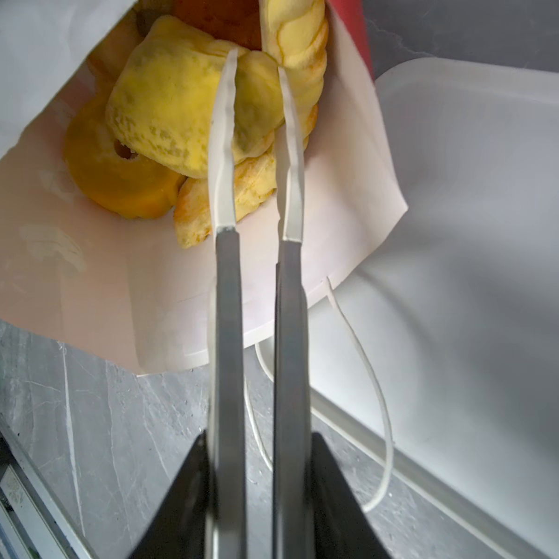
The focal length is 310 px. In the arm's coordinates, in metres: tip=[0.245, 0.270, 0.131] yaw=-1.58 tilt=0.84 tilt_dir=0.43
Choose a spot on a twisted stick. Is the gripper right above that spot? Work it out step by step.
Twisted stick: pixel (302, 38)
Going straight down, the gripper lands at: (254, 449)
Gap right in the picture ≈ 0.021 m
Gap up in the picture ≈ 0.141 m
Picture right, in the arm's axes = (cos(yaw), sin(yaw)) = (cos(-1.58), sin(-1.58)) = (-0.009, -1.000)
Picture up, in the arm's axes = (-sin(yaw), cos(yaw)) = (1.000, -0.009)
Move = gap right × picture right + gap up × picture up = 0.021 × (-0.009, -1.000) + 0.141 × (1.000, -0.009) = (0.141, -0.022) m
New position = tip + move = (0.245, 0.270) + (0.141, -0.022) = (0.386, 0.248) m
Length of the move = √(0.141² + (-0.022)²) = 0.143 m
Lined up (within 0.02 m)? 0.143 ≥ 0.02, so no
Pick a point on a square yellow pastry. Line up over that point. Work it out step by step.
Square yellow pastry: pixel (167, 106)
Going straight down, the gripper lands at: (254, 449)
Gap right in the picture ≈ -0.049 m
Gap up in the picture ≈ 0.139 m
Picture right, in the arm's axes = (cos(yaw), sin(yaw)) = (cos(-1.58), sin(-1.58)) = (-0.009, -1.000)
Picture up, in the arm's axes = (-sin(yaw), cos(yaw)) = (1.000, -0.009)
Move = gap right × picture right + gap up × picture up = -0.049 × (-0.009, -1.000) + 0.139 × (1.000, -0.009) = (0.139, 0.048) m
New position = tip + move = (0.245, 0.270) + (0.139, 0.048) = (0.384, 0.318) m
Length of the move = √(0.139² + 0.048²) = 0.147 m
Lined up to begin with (within 0.02 m)? 0.147 ≥ 0.02, so no
